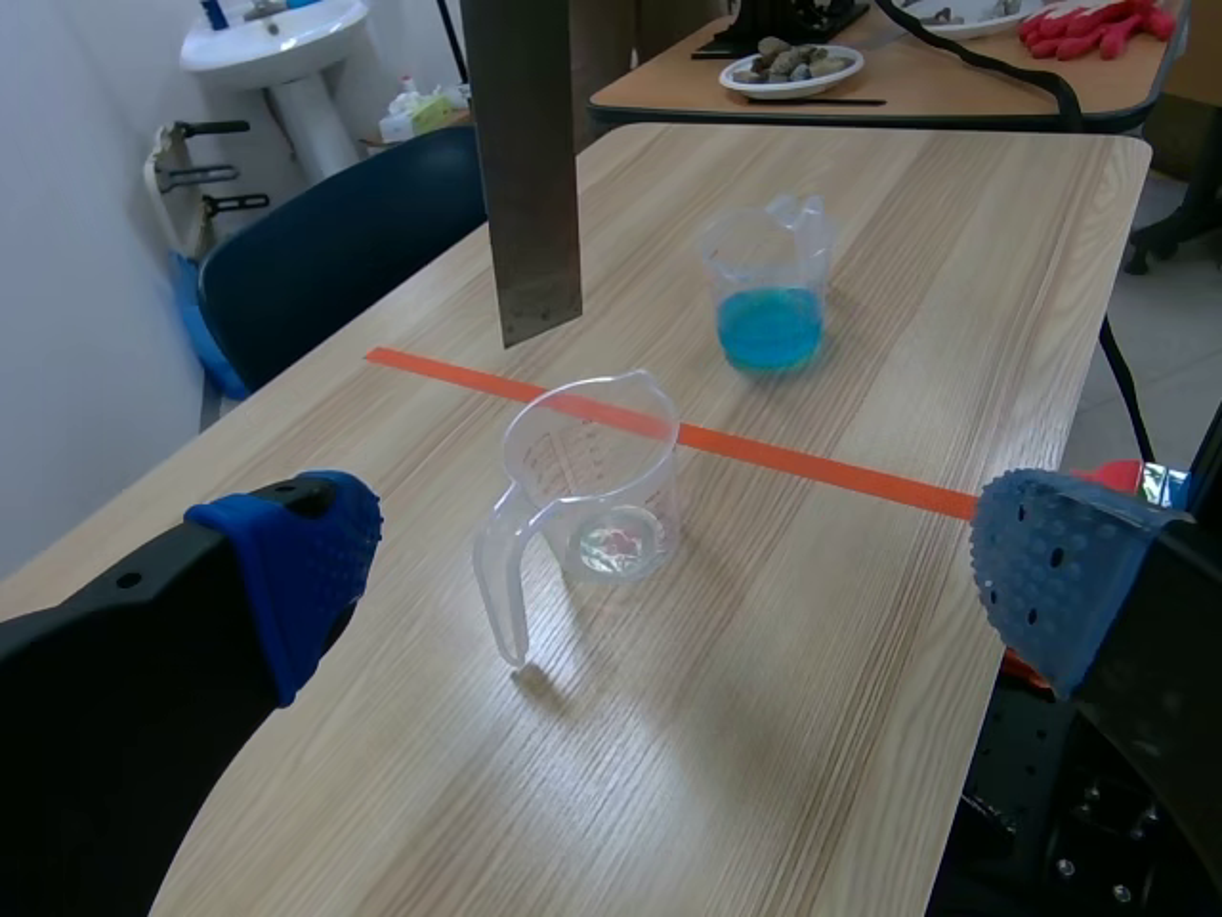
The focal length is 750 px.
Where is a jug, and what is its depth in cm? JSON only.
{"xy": [592, 444], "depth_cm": 43.7}
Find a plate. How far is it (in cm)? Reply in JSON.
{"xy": [757, 90], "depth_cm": 91.5}
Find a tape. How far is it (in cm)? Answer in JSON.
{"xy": [944, 501], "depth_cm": 41.9}
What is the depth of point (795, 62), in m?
0.931
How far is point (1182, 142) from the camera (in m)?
1.890
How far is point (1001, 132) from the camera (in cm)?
75.6
